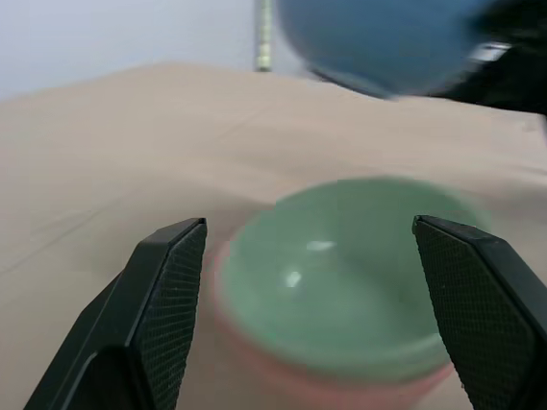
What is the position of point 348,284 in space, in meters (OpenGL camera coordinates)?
(0.046, -0.049, -0.232)

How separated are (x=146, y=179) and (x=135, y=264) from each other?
1.105 feet

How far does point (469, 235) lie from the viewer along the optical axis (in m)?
0.079

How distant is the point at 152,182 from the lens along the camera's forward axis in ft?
1.255

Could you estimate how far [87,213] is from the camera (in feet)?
1.117

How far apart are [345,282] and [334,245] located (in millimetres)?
26

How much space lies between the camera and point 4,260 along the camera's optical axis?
0.943 feet

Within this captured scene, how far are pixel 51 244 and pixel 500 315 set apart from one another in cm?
32.3

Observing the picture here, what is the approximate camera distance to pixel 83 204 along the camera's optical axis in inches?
13.99

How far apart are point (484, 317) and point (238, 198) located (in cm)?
29.0

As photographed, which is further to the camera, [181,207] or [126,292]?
[181,207]

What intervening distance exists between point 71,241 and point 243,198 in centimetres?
14.7

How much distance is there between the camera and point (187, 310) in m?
0.081

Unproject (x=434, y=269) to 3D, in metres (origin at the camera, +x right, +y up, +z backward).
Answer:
(0.039, -0.015, -0.091)

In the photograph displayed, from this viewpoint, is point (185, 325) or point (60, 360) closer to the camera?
point (60, 360)

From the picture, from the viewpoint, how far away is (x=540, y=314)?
5.9 centimetres

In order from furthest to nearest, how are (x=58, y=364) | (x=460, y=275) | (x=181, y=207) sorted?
(x=181, y=207) → (x=460, y=275) → (x=58, y=364)

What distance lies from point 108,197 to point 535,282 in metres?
0.362

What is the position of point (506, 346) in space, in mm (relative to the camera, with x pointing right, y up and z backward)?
(39, -24, -63)

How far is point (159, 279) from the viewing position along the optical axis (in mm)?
68

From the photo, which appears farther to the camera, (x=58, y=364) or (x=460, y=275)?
(x=460, y=275)

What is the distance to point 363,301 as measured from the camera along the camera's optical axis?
22.0 centimetres

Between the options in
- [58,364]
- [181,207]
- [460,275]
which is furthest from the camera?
[181,207]
